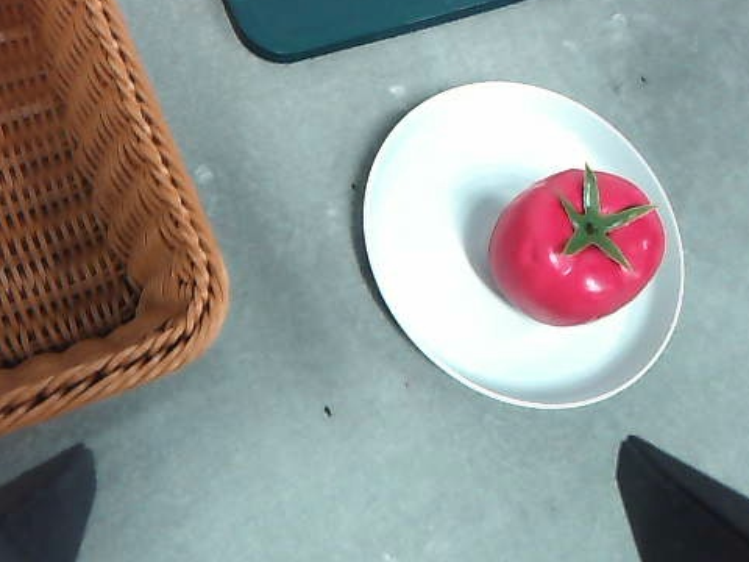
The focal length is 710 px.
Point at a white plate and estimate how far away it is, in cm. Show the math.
Location: (478, 141)
Edges: (401, 121), (647, 367)
Apparent size = √((647 - 401)² + (367 - 121)²) = 348 px
True size ≈ 18.7 cm
Depth = focal length · true size / apparent size = 710 · 18.7 / 348 = 38.2 cm
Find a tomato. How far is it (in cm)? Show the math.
Location: (578, 241)
Edges: (504, 294), (648, 198)
Apparent size = √((648 - 504)² + (294 - 198)²) = 173 px
True size ≈ 8.3 cm
Depth = focal length · true size / apparent size = 710 · 8.3 / 173 = 34.1 cm
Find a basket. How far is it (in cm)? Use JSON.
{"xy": [38, 273], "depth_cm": 32.5}
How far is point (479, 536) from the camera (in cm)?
34.3
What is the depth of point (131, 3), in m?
0.386
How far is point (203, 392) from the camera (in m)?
0.332
